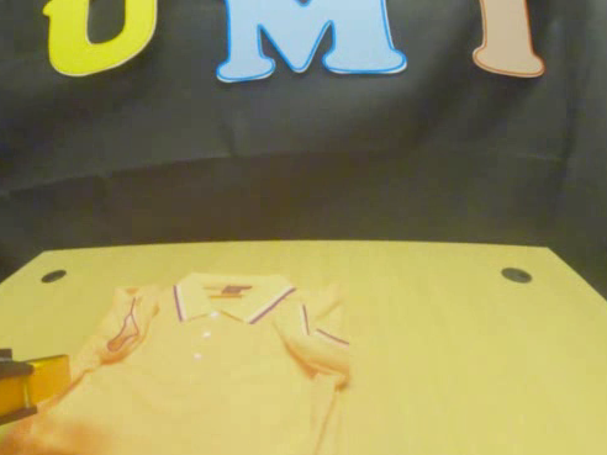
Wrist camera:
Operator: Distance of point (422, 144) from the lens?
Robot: About 70.3 cm
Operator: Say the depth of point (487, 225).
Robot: About 72.8 cm
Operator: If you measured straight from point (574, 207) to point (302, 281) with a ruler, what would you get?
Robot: About 58.2 cm
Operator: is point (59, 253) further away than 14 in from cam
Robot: Yes
